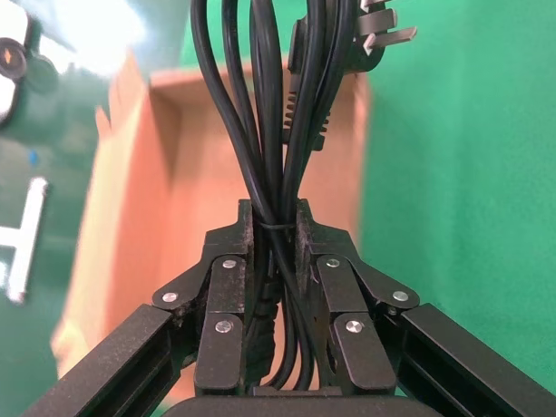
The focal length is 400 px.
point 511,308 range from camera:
23 centimetres
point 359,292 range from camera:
11 centimetres
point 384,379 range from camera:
8 centimetres
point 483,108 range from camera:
26 centimetres
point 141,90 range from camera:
31 centimetres
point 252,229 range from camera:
13 centimetres
